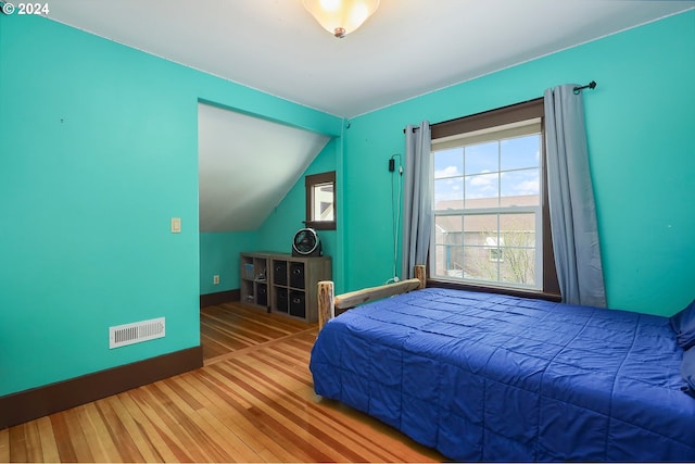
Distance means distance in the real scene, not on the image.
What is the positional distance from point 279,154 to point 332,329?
2.46 m

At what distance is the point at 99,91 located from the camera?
84.8 inches

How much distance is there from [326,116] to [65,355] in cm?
306

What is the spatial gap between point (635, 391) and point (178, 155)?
295 centimetres

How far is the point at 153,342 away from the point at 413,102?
10.2 ft

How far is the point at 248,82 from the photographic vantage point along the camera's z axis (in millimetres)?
2832

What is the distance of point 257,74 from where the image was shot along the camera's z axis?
2.69m

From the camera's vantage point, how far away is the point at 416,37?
217 centimetres

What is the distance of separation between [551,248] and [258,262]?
352cm

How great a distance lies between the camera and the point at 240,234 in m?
4.84

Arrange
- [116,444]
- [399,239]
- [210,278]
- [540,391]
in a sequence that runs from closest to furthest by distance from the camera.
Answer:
[540,391] < [116,444] < [399,239] < [210,278]

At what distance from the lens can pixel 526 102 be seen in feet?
8.21

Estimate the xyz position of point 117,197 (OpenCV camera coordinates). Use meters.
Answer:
(-1.60, -0.24, 2.23)

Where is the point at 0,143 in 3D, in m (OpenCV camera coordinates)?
(-1.97, -0.50, 1.82)

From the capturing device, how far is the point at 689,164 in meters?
1.95

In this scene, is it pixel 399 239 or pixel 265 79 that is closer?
pixel 265 79

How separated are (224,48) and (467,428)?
2.75m

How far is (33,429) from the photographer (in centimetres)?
179

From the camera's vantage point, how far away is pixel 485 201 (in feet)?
9.33

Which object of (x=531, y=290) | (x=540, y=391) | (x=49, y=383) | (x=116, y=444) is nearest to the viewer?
(x=540, y=391)

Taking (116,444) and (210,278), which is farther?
(210,278)

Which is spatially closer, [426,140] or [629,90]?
[629,90]

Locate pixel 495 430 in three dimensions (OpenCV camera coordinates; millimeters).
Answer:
(629, 843, 1360)
